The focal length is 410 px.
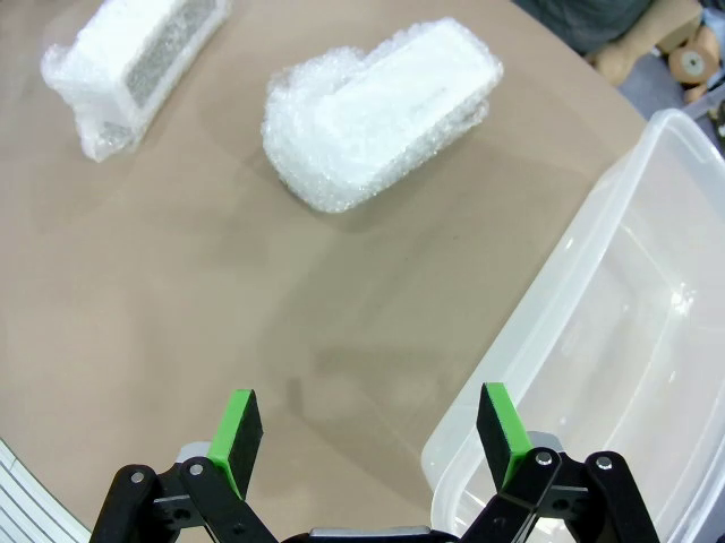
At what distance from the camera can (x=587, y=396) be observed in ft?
0.924

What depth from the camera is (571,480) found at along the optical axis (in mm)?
87

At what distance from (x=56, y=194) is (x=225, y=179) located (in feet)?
0.452

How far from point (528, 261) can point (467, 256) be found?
5.0 centimetres

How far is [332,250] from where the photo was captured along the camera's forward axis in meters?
0.269

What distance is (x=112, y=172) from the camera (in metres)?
0.252

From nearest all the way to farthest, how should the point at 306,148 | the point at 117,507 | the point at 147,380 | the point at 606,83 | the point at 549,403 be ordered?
the point at 117,507
the point at 306,148
the point at 147,380
the point at 549,403
the point at 606,83

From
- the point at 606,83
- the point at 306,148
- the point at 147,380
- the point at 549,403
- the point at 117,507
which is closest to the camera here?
the point at 117,507

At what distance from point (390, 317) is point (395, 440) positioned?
0.082 meters

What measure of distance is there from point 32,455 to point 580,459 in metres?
0.422

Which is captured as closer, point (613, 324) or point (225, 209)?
point (225, 209)

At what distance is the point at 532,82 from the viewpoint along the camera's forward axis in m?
0.318

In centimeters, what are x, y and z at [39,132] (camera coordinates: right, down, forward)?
(-26.2, -11.8, 24.5)

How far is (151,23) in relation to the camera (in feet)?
0.644

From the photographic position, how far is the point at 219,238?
25.9 cm

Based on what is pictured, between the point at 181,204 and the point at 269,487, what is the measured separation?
197 mm

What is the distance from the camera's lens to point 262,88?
27.8cm

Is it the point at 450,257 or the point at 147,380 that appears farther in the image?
the point at 450,257

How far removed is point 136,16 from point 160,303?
189mm

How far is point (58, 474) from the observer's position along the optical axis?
0.215 meters

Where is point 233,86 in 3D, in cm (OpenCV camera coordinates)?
(-9.6, -14.3, 27.5)

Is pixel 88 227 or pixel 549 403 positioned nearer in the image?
pixel 88 227

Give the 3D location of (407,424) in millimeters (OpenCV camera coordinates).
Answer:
(30, 97, 259)
